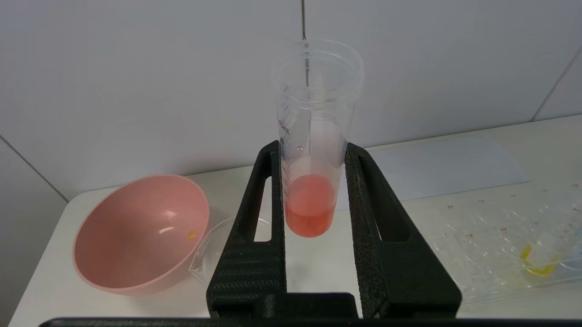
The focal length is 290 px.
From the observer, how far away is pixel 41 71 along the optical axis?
0.33 m

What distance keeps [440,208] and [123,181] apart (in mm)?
478

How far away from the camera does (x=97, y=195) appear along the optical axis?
46.2 cm

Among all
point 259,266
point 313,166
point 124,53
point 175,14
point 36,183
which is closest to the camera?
point 259,266

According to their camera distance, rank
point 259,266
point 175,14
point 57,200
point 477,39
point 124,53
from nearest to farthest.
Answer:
1. point 259,266
2. point 175,14
3. point 124,53
4. point 477,39
5. point 57,200

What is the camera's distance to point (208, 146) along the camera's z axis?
445 mm

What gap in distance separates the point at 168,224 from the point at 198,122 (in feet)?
0.48

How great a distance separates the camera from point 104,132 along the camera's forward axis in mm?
397

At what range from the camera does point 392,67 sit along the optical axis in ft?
1.29

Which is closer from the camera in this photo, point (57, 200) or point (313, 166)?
point (313, 166)

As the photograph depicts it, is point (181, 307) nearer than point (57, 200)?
Yes

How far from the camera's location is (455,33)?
1.216 ft

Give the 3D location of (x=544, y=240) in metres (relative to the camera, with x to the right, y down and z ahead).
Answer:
(0.246, 0.075, 0.278)

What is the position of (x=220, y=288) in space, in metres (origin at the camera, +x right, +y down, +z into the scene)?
(-0.016, 0.030, 0.070)

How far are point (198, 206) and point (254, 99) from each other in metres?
0.16

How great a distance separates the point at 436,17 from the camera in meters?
0.35

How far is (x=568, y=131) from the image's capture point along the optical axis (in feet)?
1.57

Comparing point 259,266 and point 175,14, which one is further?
point 175,14

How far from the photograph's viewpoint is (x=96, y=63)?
33.1 cm

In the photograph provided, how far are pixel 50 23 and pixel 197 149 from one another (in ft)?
0.72

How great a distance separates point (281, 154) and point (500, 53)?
436 millimetres

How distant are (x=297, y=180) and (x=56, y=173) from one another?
465 millimetres

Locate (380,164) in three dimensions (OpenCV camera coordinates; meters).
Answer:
(0.145, 0.004, 0.460)
